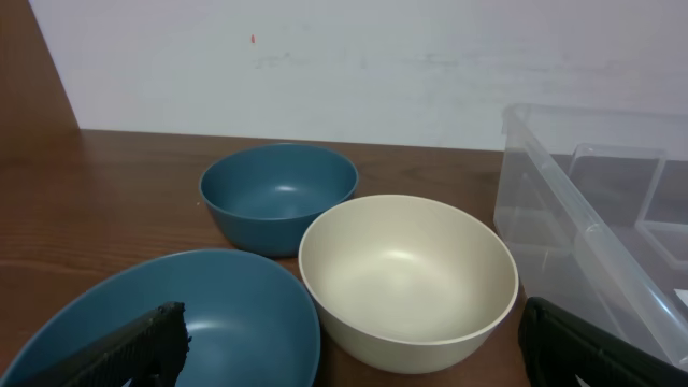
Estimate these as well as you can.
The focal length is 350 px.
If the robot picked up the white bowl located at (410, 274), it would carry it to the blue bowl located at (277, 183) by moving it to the left in the frame.
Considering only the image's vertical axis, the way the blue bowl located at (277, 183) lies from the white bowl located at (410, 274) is up.
